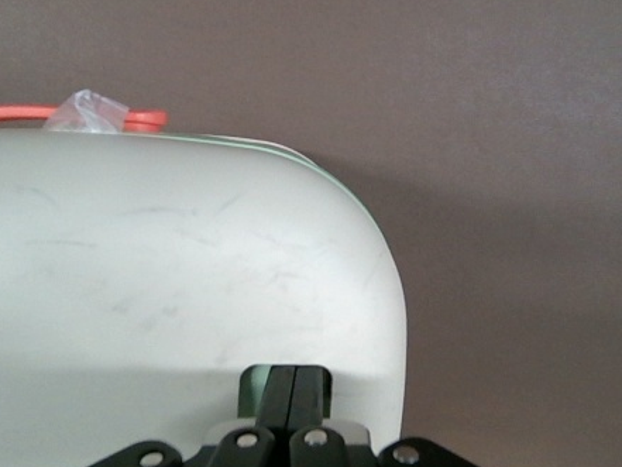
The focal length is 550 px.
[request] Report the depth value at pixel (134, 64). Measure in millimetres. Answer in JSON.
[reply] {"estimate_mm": 312}
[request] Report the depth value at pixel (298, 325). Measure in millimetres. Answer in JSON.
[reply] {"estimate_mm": 151}
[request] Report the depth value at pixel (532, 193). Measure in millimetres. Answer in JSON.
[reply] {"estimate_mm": 335}
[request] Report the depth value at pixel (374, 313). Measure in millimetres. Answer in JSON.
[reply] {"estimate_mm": 155}
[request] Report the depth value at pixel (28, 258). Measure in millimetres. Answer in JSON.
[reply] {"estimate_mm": 147}
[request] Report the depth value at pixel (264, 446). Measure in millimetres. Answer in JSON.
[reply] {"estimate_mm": 112}
